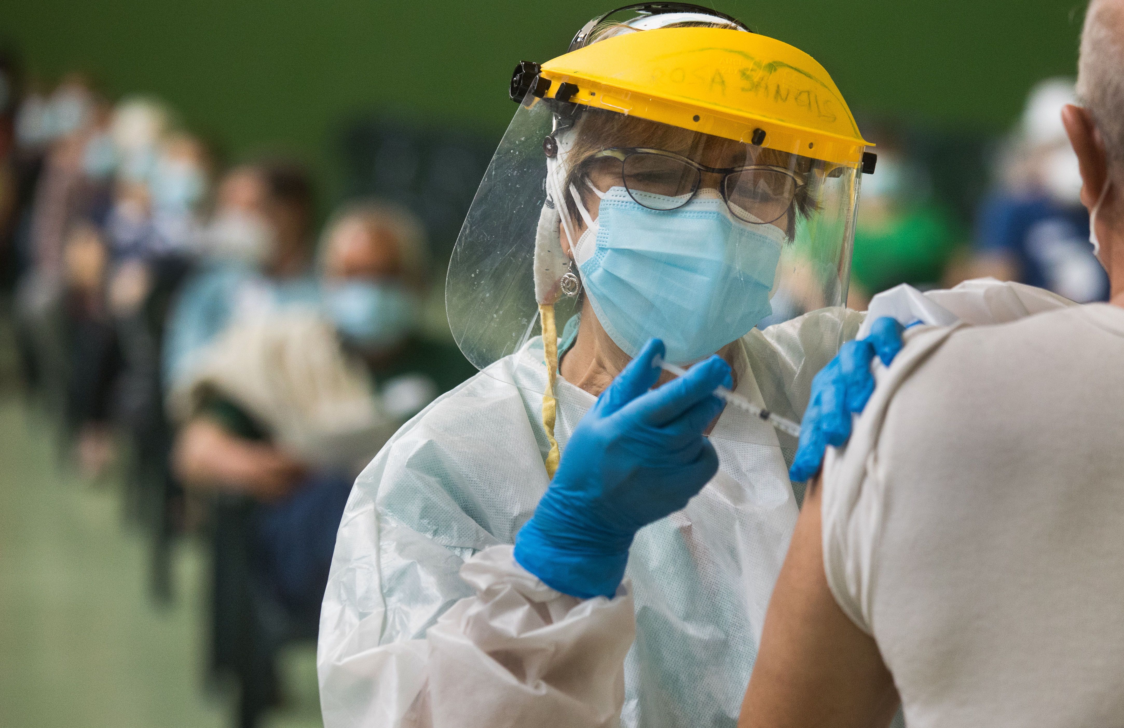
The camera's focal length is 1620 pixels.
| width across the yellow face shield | 27 cm |
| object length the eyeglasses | 13 cm |
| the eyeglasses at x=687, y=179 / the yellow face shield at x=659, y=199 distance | 2 cm |
